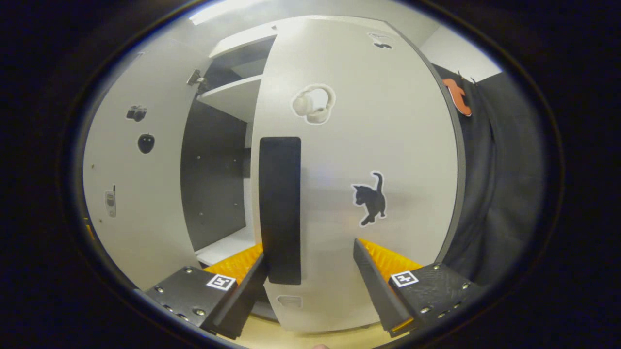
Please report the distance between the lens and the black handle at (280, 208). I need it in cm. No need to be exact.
Around 11 cm.
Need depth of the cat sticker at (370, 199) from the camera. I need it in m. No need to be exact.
Depth: 0.14 m.
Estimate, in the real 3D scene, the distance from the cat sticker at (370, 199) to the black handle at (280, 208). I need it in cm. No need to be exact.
That's roughly 9 cm.
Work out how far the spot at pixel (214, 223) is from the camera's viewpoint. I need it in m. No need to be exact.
Depth: 0.35 m.
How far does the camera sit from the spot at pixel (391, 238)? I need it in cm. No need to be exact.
Around 14 cm.
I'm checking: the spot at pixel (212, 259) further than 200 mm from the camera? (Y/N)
Y
